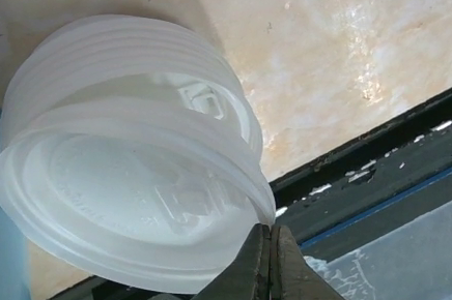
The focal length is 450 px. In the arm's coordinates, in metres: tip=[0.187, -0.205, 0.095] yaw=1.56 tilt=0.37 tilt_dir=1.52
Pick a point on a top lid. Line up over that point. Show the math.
Top lid: pixel (124, 198)
Spot straight below the gripper: (260, 213)
Gap right in the picture ≈ -0.042 m
Gap up in the picture ≈ 0.003 m
Picture right, in the arm's axes = (cos(yaw), sin(yaw)) = (cos(1.56), sin(1.56)) = (0.011, 1.000)
Picture up, in the arm's axes = (-sin(yaw), cos(yaw)) = (-1.000, 0.011)
Move = gap right × picture right + gap up × picture up = -0.042 × (0.011, 1.000) + 0.003 × (-1.000, 0.011) = (-0.003, -0.042) m
Target = tip + move = (0.187, -0.205) + (-0.003, -0.042) = (0.184, -0.247) m
Length of the move = √((-0.003)² + (-0.042)²) = 0.042 m
Lined up before moving (within 0.02 m)? 0.042 ≥ 0.02, so no
